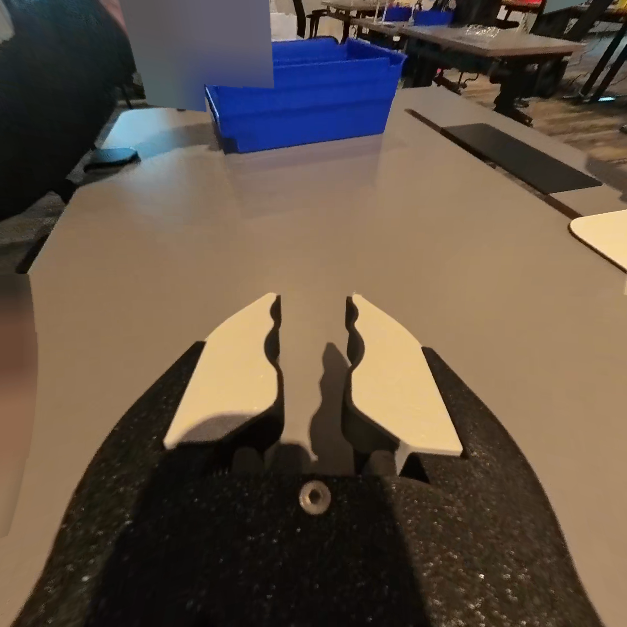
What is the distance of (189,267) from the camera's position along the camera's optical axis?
0.259 meters

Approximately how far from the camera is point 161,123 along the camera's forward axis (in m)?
0.515

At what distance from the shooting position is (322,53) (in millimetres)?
514

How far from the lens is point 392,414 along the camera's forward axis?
6.8 centimetres

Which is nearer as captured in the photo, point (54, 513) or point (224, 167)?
point (54, 513)

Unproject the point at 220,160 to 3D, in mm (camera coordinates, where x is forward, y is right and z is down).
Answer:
(411, -146, -238)

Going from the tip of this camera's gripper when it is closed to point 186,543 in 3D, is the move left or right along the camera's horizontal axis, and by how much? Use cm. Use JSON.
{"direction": "left", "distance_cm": 2.0}

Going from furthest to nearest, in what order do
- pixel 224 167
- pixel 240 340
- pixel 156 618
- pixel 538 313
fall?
pixel 224 167 → pixel 538 313 → pixel 240 340 → pixel 156 618

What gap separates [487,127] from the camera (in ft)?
1.629

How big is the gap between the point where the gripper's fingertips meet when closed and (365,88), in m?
0.432

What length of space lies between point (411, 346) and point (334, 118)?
46.9 cm

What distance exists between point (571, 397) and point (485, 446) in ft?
0.591

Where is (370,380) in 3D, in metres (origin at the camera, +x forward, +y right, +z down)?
(0.077, 0.017, 0.020)

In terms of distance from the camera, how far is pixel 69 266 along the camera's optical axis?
0.852ft

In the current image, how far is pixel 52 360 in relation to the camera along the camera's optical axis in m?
0.196

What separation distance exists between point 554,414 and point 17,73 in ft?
1.842

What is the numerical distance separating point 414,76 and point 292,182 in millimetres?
3369

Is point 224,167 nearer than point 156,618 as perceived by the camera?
No

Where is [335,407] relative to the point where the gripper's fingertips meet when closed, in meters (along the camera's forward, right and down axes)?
(0.032, 0.015, 0.073)

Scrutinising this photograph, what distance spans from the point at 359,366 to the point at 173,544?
0.190 ft

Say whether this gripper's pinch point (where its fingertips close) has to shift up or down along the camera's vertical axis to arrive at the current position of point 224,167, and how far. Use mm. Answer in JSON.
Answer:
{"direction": "up", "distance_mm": 209}

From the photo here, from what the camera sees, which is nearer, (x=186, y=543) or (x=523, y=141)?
(x=186, y=543)

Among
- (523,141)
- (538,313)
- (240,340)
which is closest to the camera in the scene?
(240,340)

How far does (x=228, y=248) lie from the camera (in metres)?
0.278

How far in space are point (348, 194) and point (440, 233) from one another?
0.129m

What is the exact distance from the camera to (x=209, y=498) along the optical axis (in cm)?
4.8

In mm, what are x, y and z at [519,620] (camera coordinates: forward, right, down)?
(36, 28, 43)
